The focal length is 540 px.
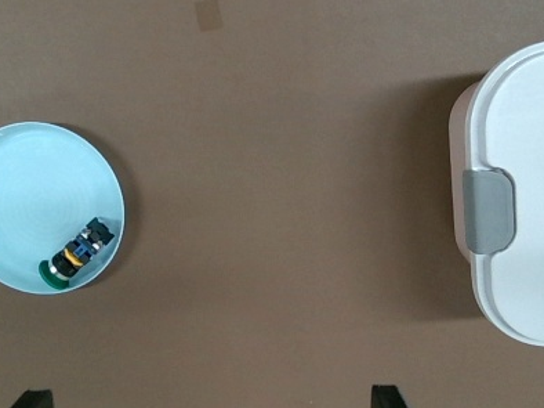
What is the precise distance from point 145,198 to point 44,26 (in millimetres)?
203

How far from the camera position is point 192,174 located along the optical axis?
0.56 m

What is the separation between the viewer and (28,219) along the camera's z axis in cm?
57.2

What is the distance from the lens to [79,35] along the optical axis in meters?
0.53

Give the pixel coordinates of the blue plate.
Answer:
(11,188)

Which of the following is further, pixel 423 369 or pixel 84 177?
pixel 423 369

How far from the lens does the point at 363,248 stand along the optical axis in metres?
0.57

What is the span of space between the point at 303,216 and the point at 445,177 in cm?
15.2

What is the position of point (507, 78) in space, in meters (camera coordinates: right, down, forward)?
(0.171, -0.092, 0.393)

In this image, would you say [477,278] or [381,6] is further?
[381,6]

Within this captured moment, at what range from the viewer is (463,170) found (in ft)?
1.38

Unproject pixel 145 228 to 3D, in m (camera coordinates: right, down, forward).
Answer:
(-0.137, 0.027, 0.573)

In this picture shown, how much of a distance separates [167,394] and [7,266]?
0.23 meters

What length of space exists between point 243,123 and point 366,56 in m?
0.14

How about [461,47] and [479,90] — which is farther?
[461,47]

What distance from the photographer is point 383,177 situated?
1.839ft

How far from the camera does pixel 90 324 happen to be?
0.59m

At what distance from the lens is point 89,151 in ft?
1.81
